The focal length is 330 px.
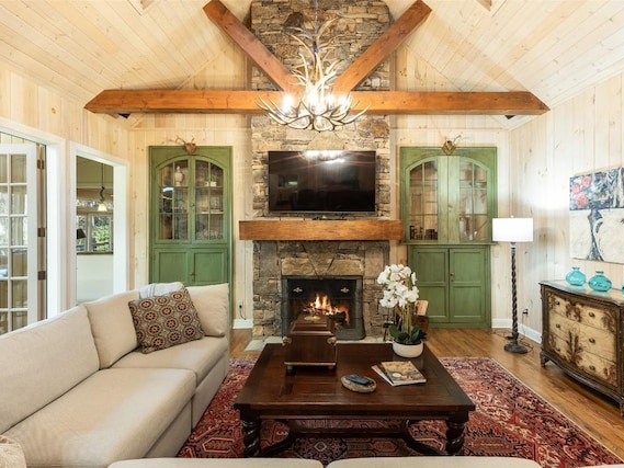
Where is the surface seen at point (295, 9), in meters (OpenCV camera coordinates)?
(-0.22, -2.96, 4.38)

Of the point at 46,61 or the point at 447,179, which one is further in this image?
the point at 447,179

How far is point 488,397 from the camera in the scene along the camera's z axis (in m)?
2.85

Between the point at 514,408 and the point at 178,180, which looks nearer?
the point at 514,408

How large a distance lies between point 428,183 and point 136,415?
4512 mm

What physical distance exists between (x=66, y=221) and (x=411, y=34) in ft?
15.7

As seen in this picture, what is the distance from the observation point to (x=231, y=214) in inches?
190

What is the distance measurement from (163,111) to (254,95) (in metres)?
1.13

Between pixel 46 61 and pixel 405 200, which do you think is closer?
pixel 46 61

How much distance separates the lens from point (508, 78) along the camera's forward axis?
3.98 meters

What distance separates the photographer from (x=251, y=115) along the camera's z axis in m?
4.73

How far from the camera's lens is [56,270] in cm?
334

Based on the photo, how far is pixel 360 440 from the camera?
2210 mm

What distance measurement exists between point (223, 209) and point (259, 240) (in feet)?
3.13

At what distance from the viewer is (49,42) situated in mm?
2768

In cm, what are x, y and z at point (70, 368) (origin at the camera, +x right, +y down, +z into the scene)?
(-141, 79, 188)

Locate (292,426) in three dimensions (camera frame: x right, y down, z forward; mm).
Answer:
(-128, 1223, 2108)

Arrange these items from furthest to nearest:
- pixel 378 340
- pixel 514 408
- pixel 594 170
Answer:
pixel 378 340
pixel 594 170
pixel 514 408

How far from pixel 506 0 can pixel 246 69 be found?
126 inches

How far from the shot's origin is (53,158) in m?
3.34

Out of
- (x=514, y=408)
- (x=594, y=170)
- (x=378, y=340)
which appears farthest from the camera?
(x=378, y=340)

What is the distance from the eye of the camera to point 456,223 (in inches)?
193

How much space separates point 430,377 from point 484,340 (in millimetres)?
2742
